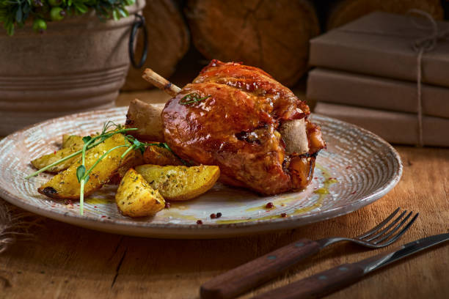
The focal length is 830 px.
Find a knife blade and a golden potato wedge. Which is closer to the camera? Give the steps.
Knife blade: pixel (401, 252), depth ≈ 56.7 cm
Golden potato wedge: pixel (96, 176), depth ≈ 62.7 cm
Depths: 56.7 < 62.7
Closer: knife blade
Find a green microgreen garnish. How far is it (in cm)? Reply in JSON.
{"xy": [96, 141], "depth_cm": 69.6}
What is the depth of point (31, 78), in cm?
81.7
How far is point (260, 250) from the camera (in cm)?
58.3
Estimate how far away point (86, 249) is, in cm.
58.3
